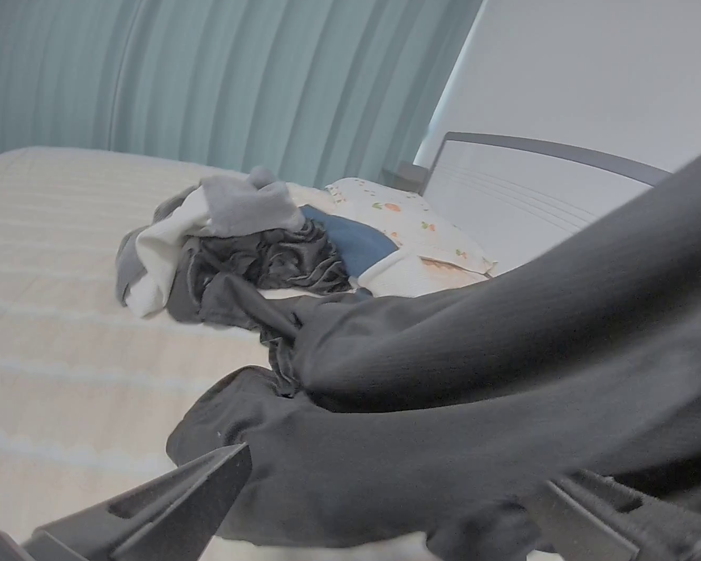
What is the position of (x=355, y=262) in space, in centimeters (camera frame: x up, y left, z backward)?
(2.7, -0.8, -41.7)

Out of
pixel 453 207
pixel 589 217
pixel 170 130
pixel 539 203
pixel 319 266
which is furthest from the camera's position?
pixel 170 130

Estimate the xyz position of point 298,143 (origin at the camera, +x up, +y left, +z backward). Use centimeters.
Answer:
(73.6, 28.2, -141.0)

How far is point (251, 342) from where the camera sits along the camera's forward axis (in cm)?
28.4

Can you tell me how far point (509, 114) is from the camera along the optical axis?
31.82 inches

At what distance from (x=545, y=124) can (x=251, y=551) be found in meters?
1.05

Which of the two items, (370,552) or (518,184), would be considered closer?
(370,552)

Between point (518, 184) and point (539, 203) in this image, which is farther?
point (518, 184)

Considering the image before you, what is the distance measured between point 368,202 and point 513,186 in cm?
44.0

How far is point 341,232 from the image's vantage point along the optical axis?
1.400 feet

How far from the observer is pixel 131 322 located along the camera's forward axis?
0.808 ft

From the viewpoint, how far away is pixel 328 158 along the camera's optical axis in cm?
149.4

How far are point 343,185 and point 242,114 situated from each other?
72.4cm

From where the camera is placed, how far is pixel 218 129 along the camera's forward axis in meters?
1.29

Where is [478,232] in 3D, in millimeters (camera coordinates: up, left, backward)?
(166, -417, -844)

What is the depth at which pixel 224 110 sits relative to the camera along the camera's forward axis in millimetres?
1253

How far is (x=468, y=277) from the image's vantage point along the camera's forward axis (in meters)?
0.73

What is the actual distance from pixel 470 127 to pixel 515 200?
0.53 meters

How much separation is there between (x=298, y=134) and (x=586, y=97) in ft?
4.20

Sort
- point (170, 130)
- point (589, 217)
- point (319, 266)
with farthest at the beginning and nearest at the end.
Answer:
point (170, 130), point (589, 217), point (319, 266)

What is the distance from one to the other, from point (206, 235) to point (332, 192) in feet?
2.93

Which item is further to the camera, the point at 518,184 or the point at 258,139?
the point at 258,139
